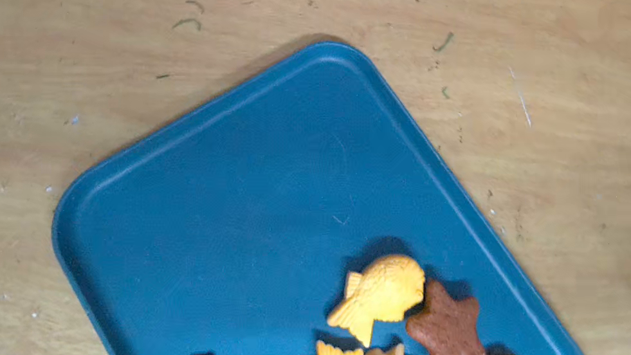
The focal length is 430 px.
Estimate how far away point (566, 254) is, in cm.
31.3
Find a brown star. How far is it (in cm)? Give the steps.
Location: (442, 327)
Edges: (417, 341), (479, 309)
Apparent size = sqrt((479 - 417)^2 + (341 - 309)^2) = 70 px
Physical size: about 4.4 cm
Depth = focal length * physical size / apparent size = 430 * 4.4 / 70 = 27.0 cm
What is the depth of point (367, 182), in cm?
29.3
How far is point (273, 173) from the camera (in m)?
0.281
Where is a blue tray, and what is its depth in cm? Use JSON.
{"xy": [211, 235], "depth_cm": 25.9}
